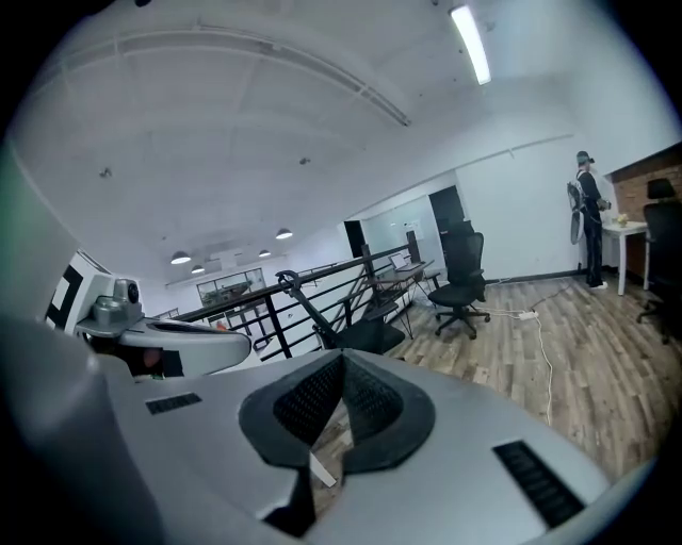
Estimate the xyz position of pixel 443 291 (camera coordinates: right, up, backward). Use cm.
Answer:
(111.9, -23.2, -162.3)

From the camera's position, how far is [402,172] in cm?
289.1

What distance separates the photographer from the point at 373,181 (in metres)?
3.419

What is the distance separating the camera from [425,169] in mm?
2549

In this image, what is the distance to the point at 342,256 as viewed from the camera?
5245 mm

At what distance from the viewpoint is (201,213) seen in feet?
11.676

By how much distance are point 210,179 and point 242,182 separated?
0.748 meters

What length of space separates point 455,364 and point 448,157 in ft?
10.312

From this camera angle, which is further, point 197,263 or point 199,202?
point 197,263

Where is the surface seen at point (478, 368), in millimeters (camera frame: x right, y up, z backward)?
(1048, -766, -906)

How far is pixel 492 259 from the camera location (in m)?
2.139

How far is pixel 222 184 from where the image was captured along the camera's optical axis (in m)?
2.896

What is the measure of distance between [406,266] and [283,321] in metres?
1.665

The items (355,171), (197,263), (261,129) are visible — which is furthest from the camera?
(197,263)

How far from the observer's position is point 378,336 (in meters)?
0.948

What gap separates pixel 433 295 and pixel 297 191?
4514 mm

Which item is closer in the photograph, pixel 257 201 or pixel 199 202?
pixel 199 202
